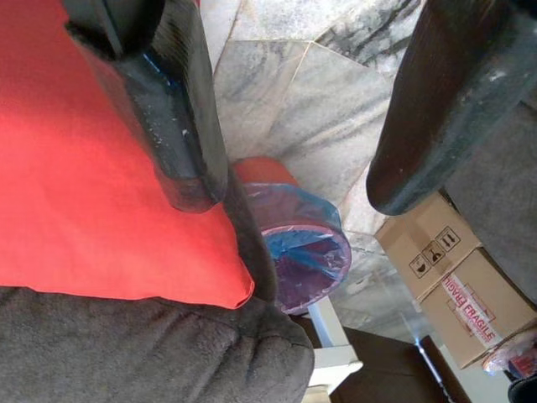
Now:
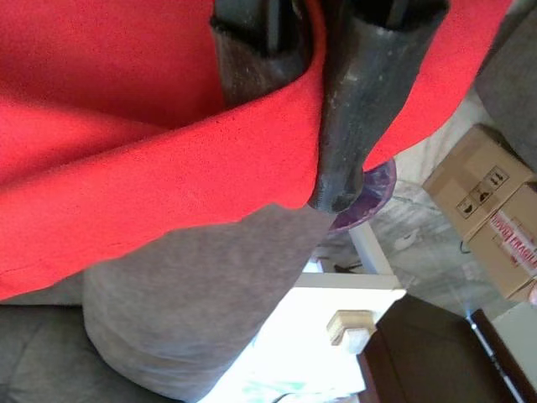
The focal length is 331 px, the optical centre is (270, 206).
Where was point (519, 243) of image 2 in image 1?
[473, 311]
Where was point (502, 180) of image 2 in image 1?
[454, 242]
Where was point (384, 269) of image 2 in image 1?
[340, 340]
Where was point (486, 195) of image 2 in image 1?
[438, 255]
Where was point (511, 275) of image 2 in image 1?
[465, 344]
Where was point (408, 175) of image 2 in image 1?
[360, 228]
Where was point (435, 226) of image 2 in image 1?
[387, 269]
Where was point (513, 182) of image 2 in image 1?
[465, 246]
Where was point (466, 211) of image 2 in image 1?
[419, 270]
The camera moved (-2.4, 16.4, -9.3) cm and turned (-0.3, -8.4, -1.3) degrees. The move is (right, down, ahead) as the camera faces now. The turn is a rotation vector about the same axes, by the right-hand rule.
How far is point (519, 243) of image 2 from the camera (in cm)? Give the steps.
Match in image 1: (473, 311)
Lens distortion: small
With the camera's turn undone = (473, 311) rotated by (0.3, 8.4, 1.3) degrees = (544, 326)
Parallax in y = 326 - 243 = 83 px
Pixels from centre = 326 - 206 = 120 px
Depth = (focal length * move down - pixels from centre * move ahead) / parallax = (331 * 16.4 - 120 * (-9.3)) / 83 = (5428.4 - (-1116)) / 83 = 6544.4 / 83 = 78.8 cm
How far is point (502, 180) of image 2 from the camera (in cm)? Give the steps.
Match in image 1: (454, 242)
Lens distortion: small
With the camera's turn undone = (454, 242) rotated by (0.3, 8.4, 1.3) degrees = (523, 249)
Parallax in y = 249 - 180 = 69 px
Pixels from centre = 249 - 206 = 43 px
Depth = (focal length * move down - pixels from centre * move ahead) / parallax = (331 * 16.4 - 43 * (-9.3)) / 69 = (5428.4 - (-399.9)) / 69 = 5828.3 / 69 = 84.5 cm
